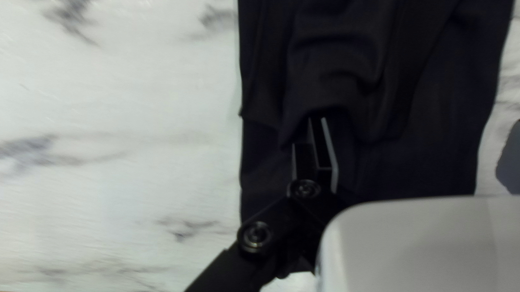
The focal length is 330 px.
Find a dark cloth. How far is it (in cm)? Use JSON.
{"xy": [373, 30], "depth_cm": 18.9}
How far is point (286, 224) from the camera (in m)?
0.100
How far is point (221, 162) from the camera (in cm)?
25.5
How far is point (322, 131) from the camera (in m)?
0.132
